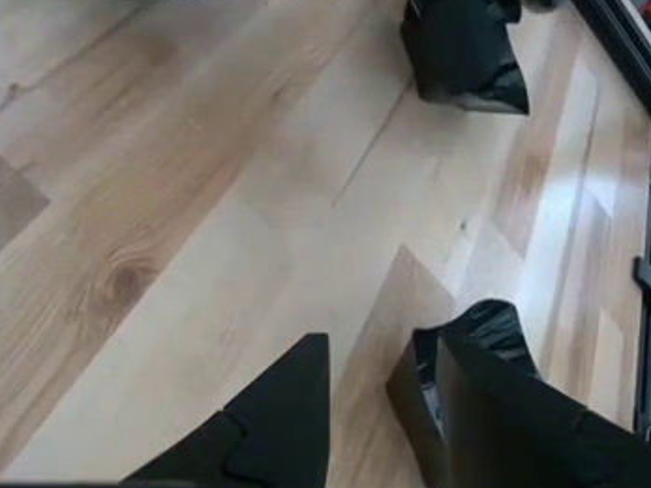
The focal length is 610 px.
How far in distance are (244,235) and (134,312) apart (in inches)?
2.42

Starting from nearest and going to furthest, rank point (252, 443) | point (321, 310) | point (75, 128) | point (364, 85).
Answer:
1. point (252, 443)
2. point (75, 128)
3. point (321, 310)
4. point (364, 85)

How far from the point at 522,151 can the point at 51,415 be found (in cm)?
37.1

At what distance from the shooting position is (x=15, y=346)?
188 mm

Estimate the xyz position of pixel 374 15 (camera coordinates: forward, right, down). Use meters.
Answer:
(0.382, 0.031, -0.142)

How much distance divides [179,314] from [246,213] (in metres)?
0.058

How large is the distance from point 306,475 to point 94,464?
141 mm

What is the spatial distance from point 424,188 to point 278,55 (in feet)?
0.369

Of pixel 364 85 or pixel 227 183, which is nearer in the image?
pixel 227 183

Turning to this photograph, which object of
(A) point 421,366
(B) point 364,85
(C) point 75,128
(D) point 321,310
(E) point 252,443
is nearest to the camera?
(E) point 252,443

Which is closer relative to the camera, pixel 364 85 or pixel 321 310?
pixel 321 310

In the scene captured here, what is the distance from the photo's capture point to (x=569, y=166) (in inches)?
19.47

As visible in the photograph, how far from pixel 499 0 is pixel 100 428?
38.2cm

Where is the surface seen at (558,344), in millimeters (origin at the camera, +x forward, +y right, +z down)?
(394, 152, 66)

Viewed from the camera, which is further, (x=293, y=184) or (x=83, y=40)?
(x=293, y=184)

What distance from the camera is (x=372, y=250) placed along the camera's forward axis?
0.308 meters

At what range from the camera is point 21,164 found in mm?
208

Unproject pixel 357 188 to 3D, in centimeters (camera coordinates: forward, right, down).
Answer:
(31.7, 1.7, -2.9)

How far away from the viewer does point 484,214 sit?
1.271 ft

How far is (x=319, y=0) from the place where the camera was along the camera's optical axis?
35.1 centimetres

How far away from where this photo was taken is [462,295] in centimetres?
34.4

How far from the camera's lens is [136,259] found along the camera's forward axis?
8.80 inches

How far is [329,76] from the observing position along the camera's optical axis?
33.3cm
